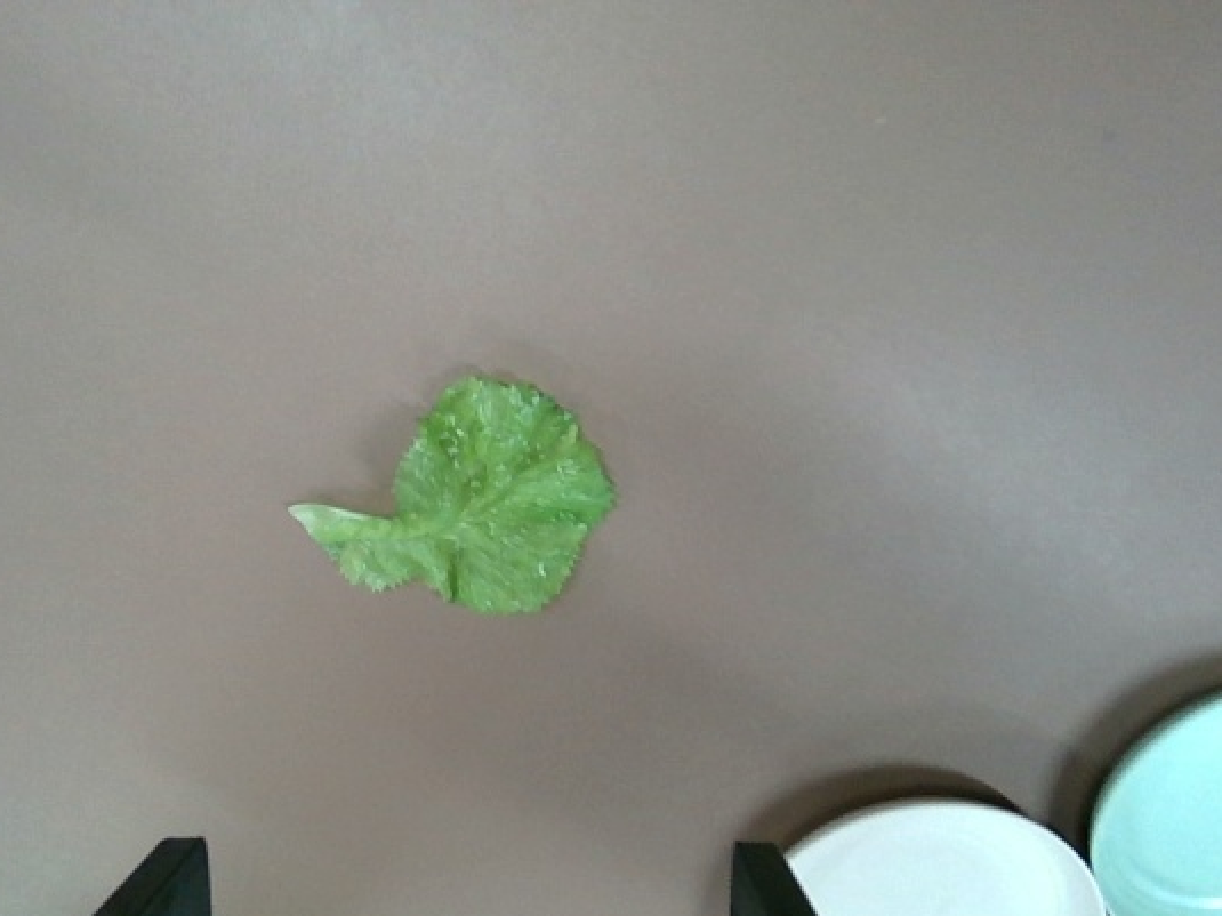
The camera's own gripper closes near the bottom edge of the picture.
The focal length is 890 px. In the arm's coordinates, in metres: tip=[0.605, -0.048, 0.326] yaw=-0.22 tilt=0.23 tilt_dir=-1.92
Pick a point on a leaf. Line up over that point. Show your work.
Leaf: at (505, 489)
Going straight down, the gripper lands at: (522, 485)
Gap right in the picture ~ -0.009 m
Gap up in the picture ~ -0.003 m
Picture right, in the arm's axes = (cos(yaw), sin(yaw)) = (cos(-0.22), sin(-0.22)) = (0.976, -0.218)
Picture up, in the arm's axes = (-sin(yaw), cos(yaw)) = (0.218, 0.976)
Move = gap right * picture right + gap up * picture up = -0.009 * (0.976, -0.218) + (-0.003) * (0.218, 0.976) = (-0.009, -0.001) m
New position = tip + move = (0.605, -0.048) + (-0.009, -0.001) = (0.596, -0.049) m
Distance to move = sqrt((-0.009)**2 + (-0.001)**2) = 0.009 m
Already lined up (within 0.02 m)? 0.009 < 0.02, so yes
